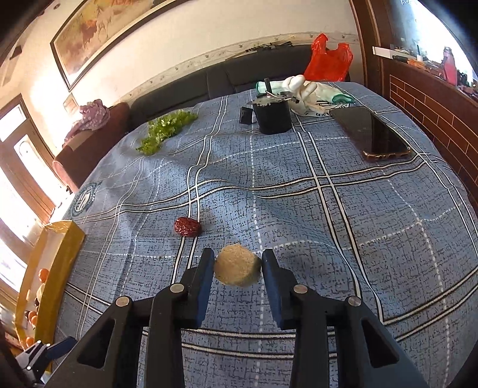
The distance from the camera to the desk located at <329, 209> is 153 mm.
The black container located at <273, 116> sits 251 mm from the camera.
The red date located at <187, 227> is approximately 21 mm in width.
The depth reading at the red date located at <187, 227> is 182 mm.
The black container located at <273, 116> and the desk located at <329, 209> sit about 172 mm from each other.
